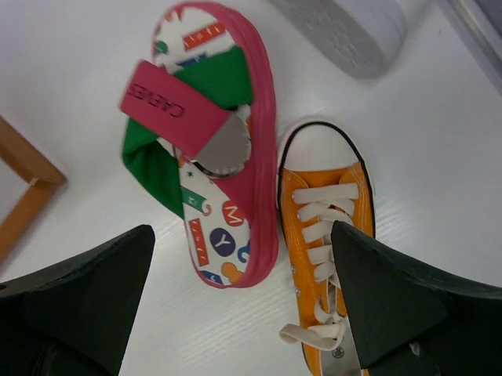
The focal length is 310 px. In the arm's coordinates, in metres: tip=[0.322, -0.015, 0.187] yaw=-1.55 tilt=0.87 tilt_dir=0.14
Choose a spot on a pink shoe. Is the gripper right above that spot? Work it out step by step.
Pink shoe: pixel (212, 149)
Where the gripper would land: (266, 211)
Offset right in the image ≈ -0.033 m
Offset up in the image ≈ 0.048 m
Image right, in the arm's axes = (cos(yaw), sin(yaw)) = (cos(-1.55), sin(-1.55)) = (0.021, -1.000)
Image up, in the arm's axes = (-sin(yaw), cos(yaw)) = (1.000, 0.021)
Move = offset right · image right + offset up · image up = -0.033 · (0.021, -1.000) + 0.048 · (1.000, 0.021) = (0.047, 0.034) m
New position = tip + move = (0.322, -0.015) + (0.047, 0.034) = (0.369, 0.019) m
Distance to move = √(0.047² + 0.034²) = 0.058 m
Lined up (within 0.02 m)? 0.058 ≥ 0.02, so no
